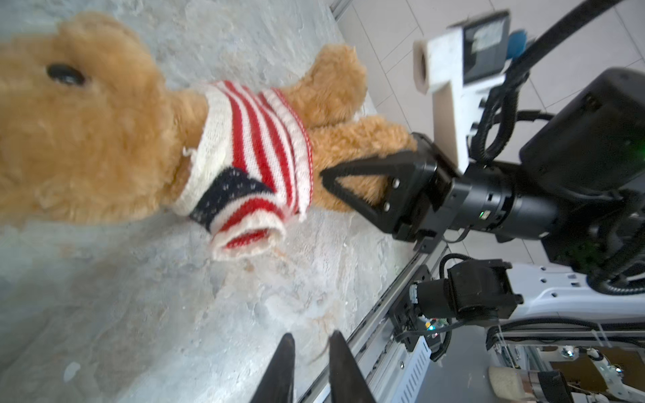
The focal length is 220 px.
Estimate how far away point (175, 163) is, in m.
0.141
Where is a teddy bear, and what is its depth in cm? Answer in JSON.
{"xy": [115, 147], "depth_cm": 11.7}
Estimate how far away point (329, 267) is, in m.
0.319
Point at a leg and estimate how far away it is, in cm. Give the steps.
Location: (326, 98)
Edge pixels: (310, 68), (354, 113)
Apparent size = sqrt((354 - 310)**2 + (113 - 68)**2) = 63 px
True size ~ 5.7 cm
Distance from the camera = focal length * true size / apparent size = 220 * 5.7 / 63 = 19.9 cm
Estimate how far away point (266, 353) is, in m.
0.222
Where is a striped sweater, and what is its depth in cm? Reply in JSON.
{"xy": [249, 185], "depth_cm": 15.2}
